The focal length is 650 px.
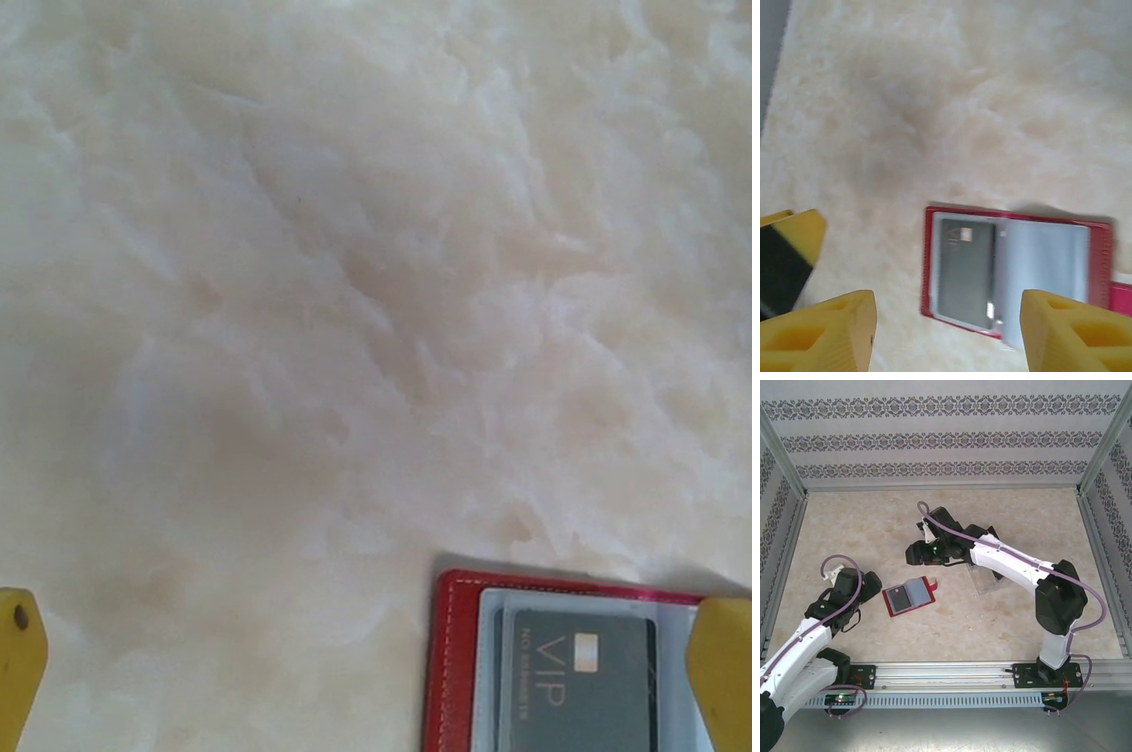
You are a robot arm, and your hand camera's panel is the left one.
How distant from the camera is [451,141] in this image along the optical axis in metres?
0.23

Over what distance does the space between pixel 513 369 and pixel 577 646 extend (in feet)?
0.30

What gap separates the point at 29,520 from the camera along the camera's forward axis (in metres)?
0.16

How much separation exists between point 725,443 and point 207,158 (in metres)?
0.21

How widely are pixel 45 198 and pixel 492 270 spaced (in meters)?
0.14

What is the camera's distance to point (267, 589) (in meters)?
0.18

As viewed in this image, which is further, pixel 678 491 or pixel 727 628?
pixel 678 491

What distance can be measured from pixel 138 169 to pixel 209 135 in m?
0.03

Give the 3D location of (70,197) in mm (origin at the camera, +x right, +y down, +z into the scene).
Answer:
(-86, -50, 181)

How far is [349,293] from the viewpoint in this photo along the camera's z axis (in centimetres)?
20.7

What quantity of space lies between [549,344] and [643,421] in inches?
1.83

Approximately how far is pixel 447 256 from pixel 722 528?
0.14 metres

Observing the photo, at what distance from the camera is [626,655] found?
0.673 feet

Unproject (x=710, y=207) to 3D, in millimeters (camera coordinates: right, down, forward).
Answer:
(141, -71, 277)

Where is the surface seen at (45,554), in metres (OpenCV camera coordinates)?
(-0.083, 0.045, 0.160)

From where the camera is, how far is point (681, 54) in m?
0.29

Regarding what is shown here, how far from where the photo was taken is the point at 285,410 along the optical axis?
191mm

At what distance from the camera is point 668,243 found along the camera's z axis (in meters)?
0.26

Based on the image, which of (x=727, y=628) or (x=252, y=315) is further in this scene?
(x=252, y=315)

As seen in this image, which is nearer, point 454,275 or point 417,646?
point 417,646

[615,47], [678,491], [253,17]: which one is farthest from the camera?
[615,47]

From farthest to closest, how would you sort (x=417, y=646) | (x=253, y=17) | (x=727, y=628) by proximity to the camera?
(x=253, y=17) → (x=417, y=646) → (x=727, y=628)

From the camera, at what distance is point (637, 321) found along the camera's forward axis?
0.814 ft
